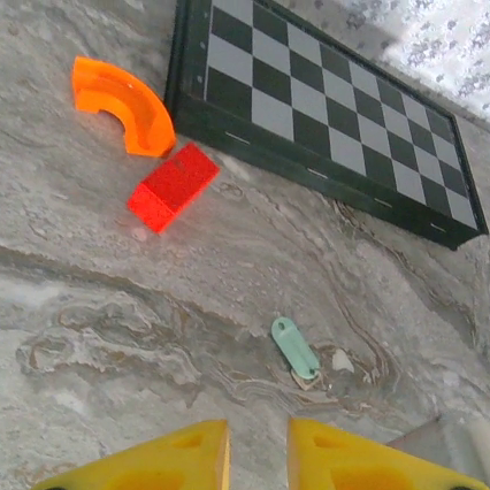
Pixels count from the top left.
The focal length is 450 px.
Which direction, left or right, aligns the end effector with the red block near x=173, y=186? left
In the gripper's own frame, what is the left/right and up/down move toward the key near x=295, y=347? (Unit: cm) right 3 cm; down 11 cm
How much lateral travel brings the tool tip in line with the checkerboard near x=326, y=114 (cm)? right 6 cm
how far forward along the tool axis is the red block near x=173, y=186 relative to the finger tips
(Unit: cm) 22 cm
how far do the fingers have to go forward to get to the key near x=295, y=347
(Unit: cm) 20 cm
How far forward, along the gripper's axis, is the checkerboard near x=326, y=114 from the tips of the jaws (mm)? 362 mm
